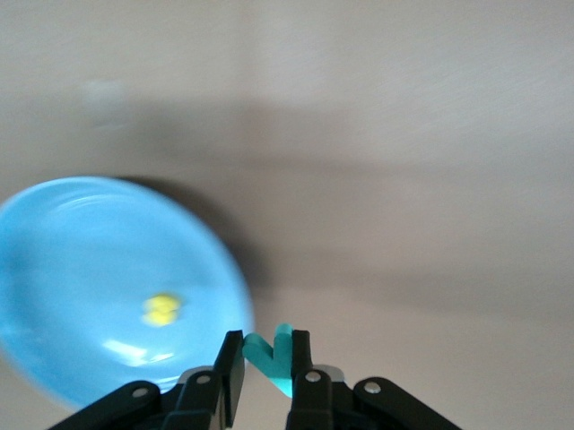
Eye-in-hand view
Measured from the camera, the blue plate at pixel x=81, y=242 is 24.7 centimeters away.
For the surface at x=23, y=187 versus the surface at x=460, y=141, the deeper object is the surface at x=23, y=187.
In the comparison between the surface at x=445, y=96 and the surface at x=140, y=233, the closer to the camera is the surface at x=445, y=96.
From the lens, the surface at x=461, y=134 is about 20.7 centimeters away.
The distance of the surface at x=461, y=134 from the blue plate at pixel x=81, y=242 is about 26.4 centimeters.
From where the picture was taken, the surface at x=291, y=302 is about 25.4 centimeters away.
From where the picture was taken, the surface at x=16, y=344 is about 26.4 centimeters away.
